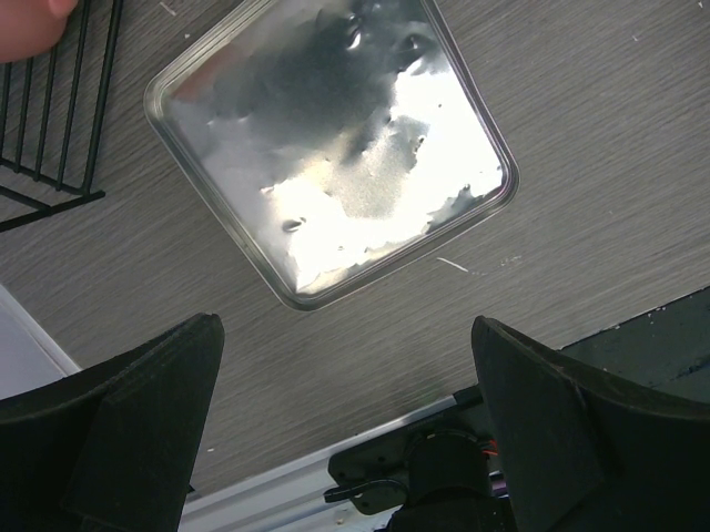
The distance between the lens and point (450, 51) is 25.7 centimetres.
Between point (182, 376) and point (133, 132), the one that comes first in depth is point (182, 376).
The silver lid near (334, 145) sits 28.3 centimetres from the camera.
